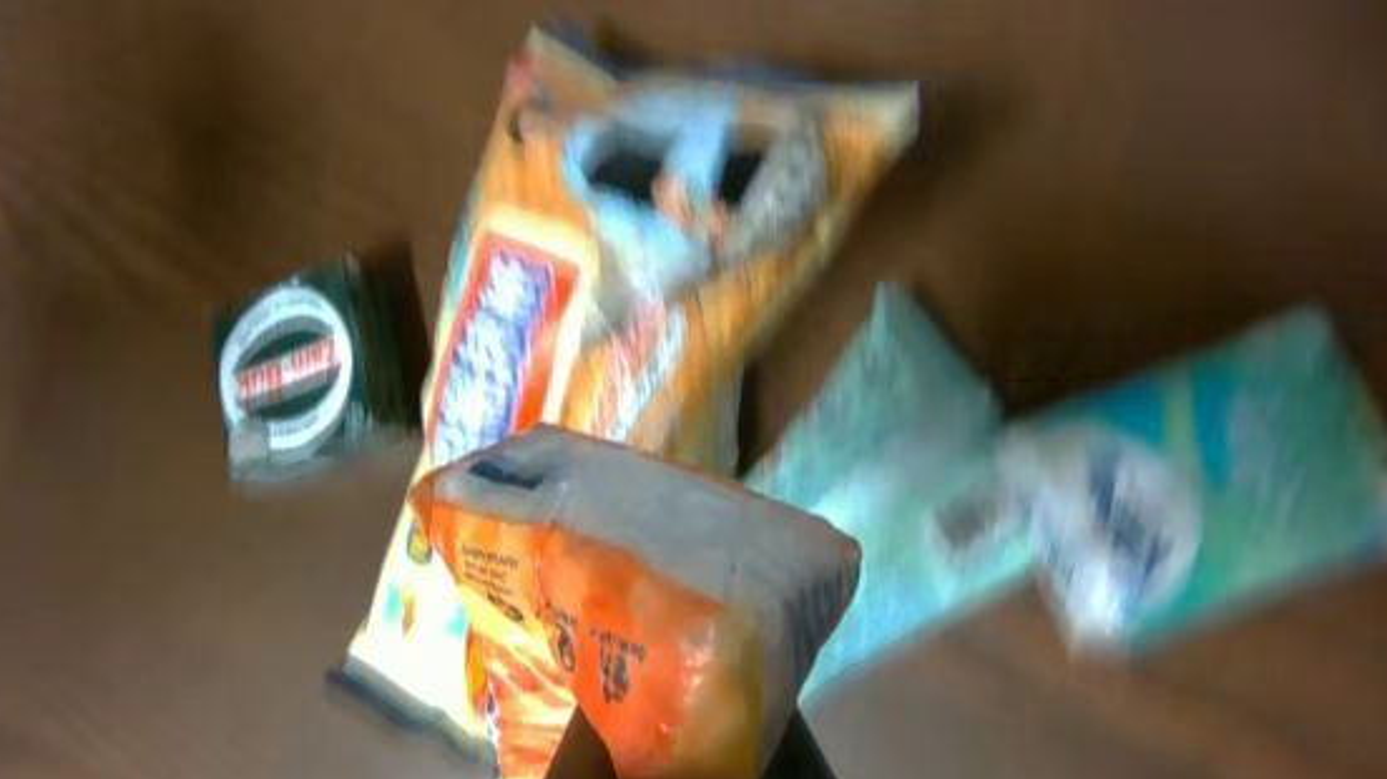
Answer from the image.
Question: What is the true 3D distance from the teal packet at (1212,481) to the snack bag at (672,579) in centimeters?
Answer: 15.6

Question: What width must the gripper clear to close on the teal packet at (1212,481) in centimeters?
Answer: 7.7

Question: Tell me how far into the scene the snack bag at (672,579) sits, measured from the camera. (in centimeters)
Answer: 7.6

